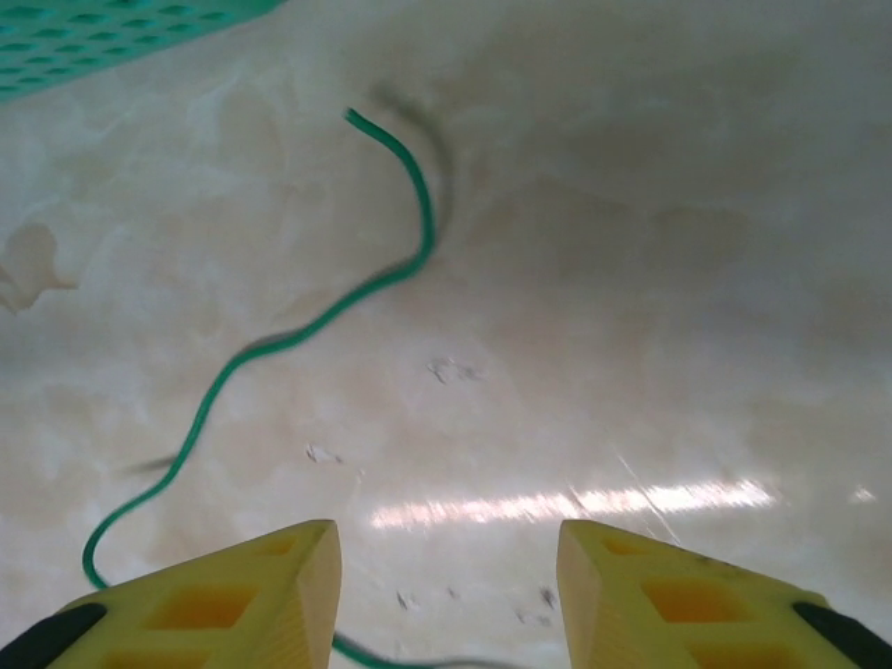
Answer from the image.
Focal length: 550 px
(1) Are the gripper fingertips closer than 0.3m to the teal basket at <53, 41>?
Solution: Yes
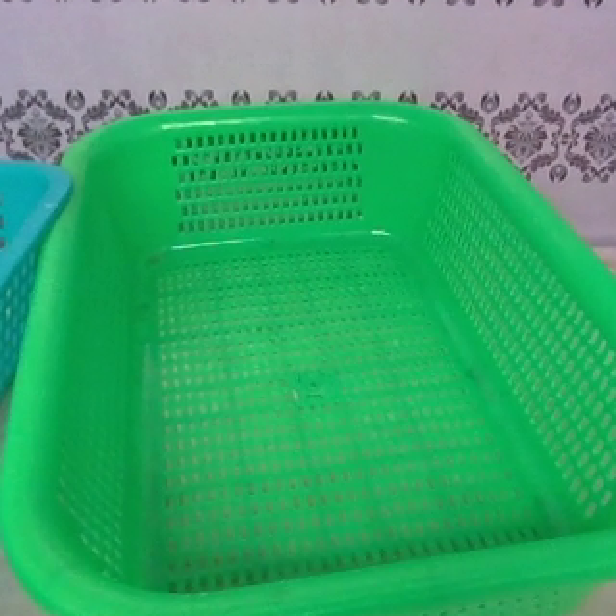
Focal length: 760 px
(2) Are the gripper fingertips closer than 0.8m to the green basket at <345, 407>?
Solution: Yes
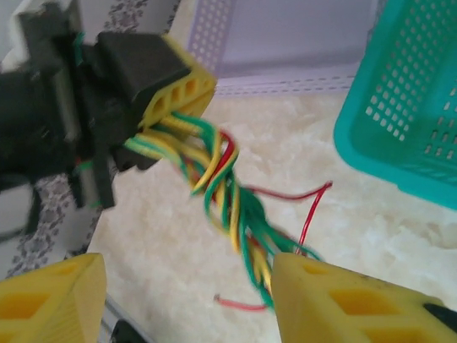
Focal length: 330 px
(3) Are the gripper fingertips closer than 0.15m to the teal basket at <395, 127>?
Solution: No
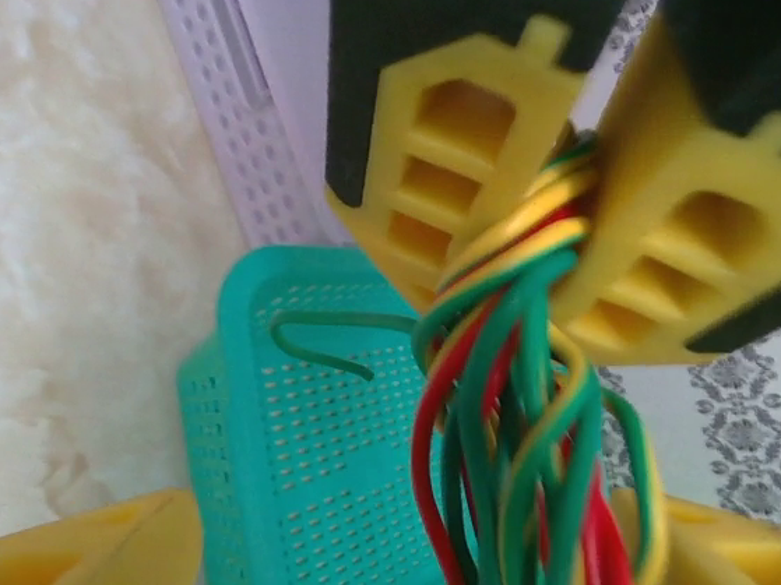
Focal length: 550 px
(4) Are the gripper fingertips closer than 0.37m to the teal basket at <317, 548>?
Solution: Yes
